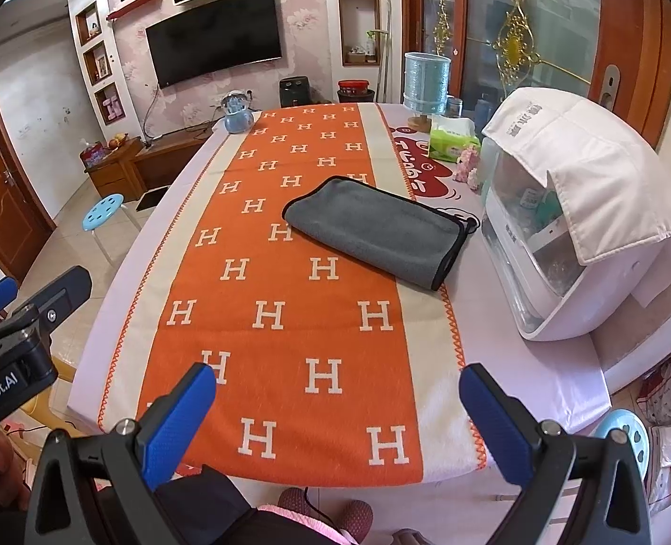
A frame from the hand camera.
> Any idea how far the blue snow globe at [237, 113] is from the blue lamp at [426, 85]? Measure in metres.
roughly 0.62 m
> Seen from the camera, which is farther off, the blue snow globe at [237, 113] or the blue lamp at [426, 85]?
The more distant is the blue snow globe.
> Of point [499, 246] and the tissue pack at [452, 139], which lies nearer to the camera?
Point [499, 246] is nearer.
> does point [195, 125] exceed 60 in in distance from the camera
yep
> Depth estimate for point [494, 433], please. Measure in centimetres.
Approximately 7 cm.
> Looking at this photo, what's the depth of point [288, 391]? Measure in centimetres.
It's roughly 33 cm from the lens.
